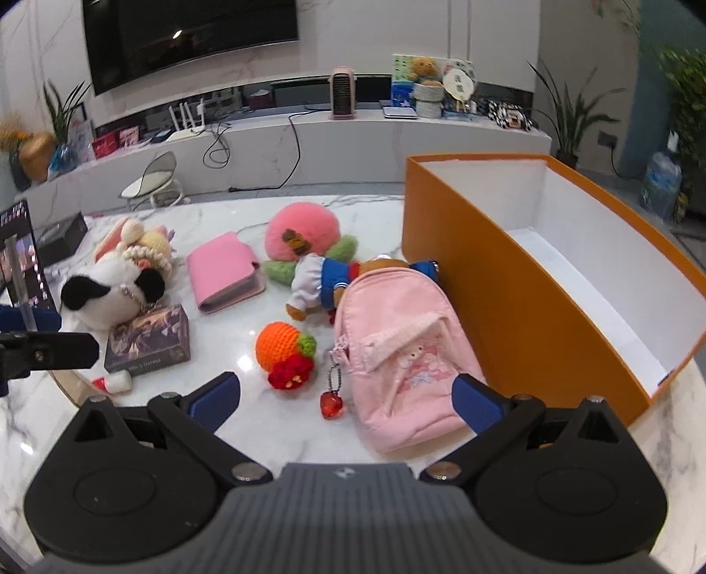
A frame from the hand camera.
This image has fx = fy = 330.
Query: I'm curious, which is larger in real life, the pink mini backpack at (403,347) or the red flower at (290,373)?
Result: the pink mini backpack
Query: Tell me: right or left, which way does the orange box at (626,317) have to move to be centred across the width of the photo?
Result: left
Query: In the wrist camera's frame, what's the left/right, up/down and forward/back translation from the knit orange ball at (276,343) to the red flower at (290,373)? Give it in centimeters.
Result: right: 1.2 centimeters, down: 2.1 centimeters, back: 0.8 centimeters
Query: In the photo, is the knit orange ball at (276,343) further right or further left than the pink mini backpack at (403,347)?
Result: left
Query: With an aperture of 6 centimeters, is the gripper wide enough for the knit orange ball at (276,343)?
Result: yes
